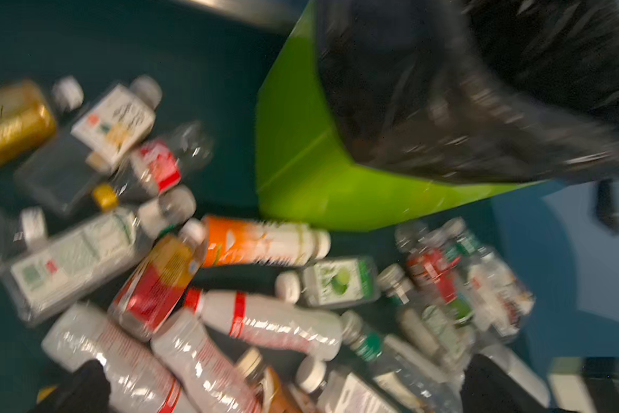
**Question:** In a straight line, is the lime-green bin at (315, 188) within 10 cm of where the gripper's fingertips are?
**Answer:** No.

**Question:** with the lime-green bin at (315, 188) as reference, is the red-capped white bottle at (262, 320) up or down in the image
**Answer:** Down.

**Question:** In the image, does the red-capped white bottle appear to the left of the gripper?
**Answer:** Yes.

